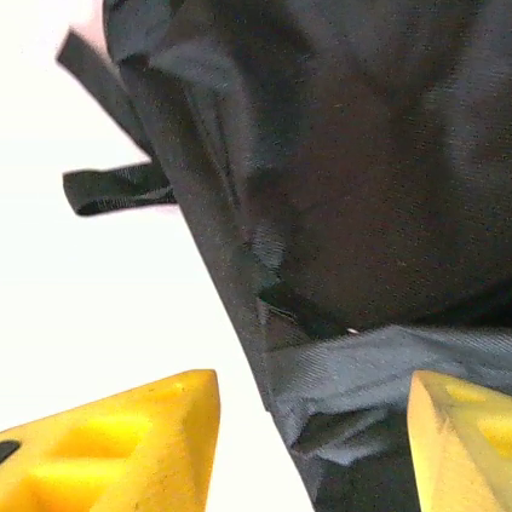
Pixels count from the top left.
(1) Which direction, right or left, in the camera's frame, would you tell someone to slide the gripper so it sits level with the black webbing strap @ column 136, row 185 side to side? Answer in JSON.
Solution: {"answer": "left"}
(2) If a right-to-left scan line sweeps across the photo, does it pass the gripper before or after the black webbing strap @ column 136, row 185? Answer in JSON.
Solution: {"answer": "before"}
